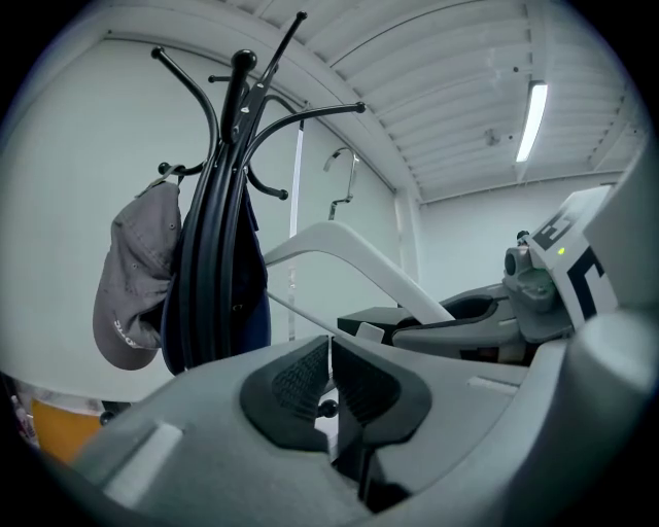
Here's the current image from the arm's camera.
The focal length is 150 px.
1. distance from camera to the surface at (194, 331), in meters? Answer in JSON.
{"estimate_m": 0.123}
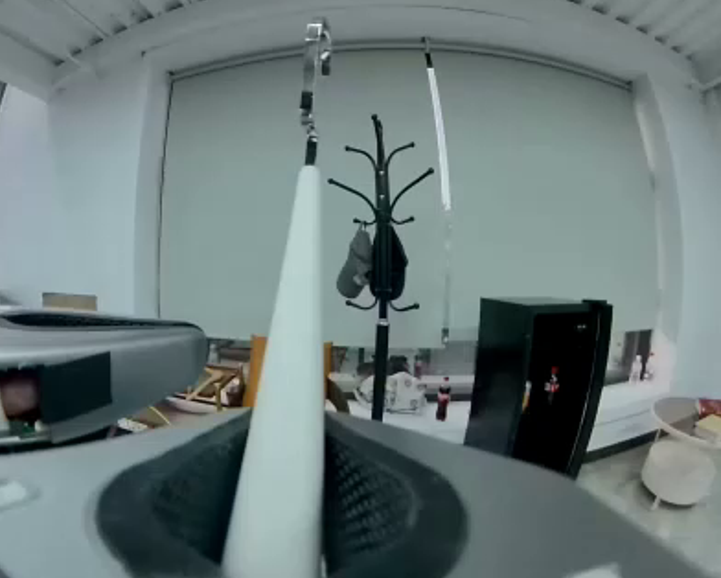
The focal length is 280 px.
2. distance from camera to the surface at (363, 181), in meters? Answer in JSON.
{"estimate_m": 1.489}
